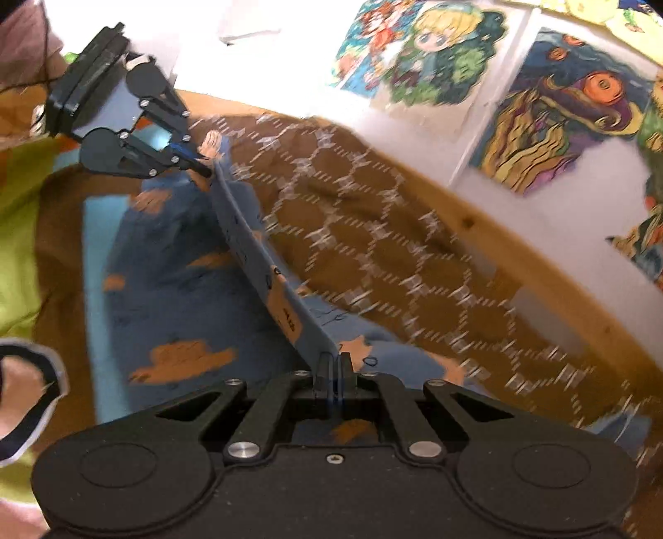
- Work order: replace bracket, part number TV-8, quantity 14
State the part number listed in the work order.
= The part number is TV-8.
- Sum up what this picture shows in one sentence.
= A black gripper is over a bed with a brown patterned cover, where another robotic device is holding up part of a blue and orange cloth.
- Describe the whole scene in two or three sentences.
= A blue cloth with orange patches lies on a brown cover with a white stitched-looking pattern, and a black mechanical device at the upper left holds one end of it. A black gripper fills the bottom of the view. Behind a curved-looking wooden rail, colorful drawings are on a white wall.
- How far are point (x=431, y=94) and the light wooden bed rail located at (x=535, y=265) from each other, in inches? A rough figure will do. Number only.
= 16
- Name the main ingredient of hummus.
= Chickpeas
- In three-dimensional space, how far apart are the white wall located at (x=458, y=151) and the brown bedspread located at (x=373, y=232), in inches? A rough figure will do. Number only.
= 11
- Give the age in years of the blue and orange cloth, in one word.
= Unknown
